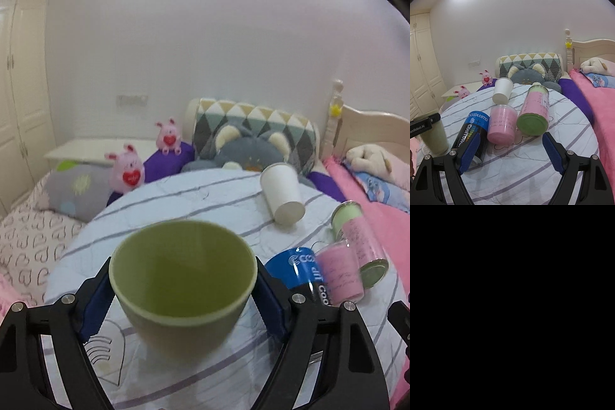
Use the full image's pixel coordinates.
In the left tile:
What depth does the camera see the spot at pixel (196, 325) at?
63 mm.
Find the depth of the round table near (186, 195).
335 mm.
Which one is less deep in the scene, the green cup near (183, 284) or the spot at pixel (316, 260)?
The green cup near (183, 284).
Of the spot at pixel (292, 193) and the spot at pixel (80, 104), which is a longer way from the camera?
The spot at pixel (80, 104).
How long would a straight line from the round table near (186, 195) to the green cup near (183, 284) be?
222 mm.
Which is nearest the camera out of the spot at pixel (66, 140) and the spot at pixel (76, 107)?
The spot at pixel (76, 107).
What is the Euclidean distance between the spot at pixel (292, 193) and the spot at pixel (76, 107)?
1680 mm.
